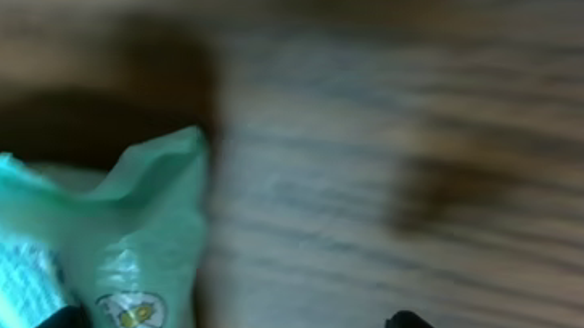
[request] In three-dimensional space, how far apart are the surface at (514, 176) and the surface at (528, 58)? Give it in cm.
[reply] 2.3 cm.
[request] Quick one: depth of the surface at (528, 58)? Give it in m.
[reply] 0.087 m.
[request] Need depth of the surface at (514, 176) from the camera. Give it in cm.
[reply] 10.0 cm.
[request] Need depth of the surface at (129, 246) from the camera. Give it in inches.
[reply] 3.7 in.
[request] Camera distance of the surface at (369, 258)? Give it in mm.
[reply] 114 mm.
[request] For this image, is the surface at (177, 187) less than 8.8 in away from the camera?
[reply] Yes.
